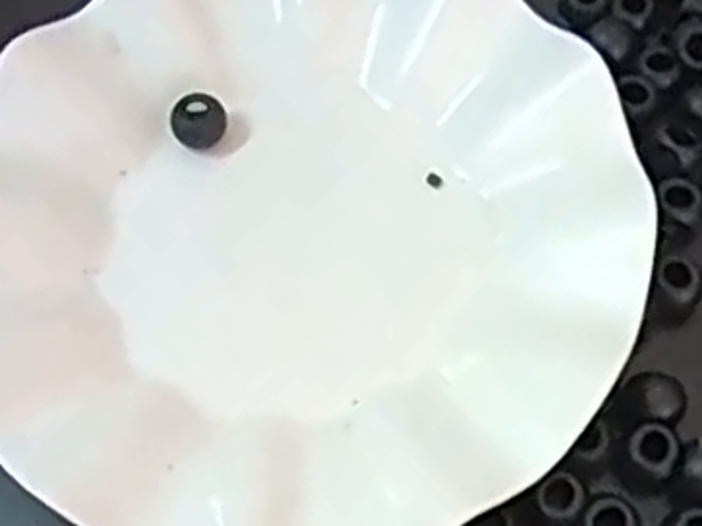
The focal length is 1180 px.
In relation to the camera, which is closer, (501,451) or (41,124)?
(501,451)

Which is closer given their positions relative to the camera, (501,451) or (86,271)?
(501,451)

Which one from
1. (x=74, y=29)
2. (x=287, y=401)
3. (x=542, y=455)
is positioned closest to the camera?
(x=542, y=455)

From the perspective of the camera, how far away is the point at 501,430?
283 mm

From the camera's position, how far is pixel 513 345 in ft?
0.972

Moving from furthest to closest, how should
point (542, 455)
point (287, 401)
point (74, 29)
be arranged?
point (74, 29) → point (287, 401) → point (542, 455)

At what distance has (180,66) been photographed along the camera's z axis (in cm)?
34.3

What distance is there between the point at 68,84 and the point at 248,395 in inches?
4.13

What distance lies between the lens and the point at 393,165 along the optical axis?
1.090ft

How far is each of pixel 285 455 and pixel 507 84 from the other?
120mm

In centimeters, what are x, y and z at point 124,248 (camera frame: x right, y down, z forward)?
(-6.3, -0.4, 32.6)

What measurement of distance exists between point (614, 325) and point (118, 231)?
0.137 metres

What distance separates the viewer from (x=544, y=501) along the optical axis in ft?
0.914

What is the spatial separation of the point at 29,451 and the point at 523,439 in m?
0.120

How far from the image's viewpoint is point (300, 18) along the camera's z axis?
0.347 m

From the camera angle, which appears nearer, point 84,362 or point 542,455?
point 542,455

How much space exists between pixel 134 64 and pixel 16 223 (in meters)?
0.059

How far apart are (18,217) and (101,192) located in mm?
24

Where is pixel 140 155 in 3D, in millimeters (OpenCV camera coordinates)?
(-60, -31, 335)

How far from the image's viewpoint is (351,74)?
34.1cm

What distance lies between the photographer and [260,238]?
0.330 m

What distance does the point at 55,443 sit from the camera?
0.961ft

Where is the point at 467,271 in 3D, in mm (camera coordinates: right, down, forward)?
(31, 2, 313)
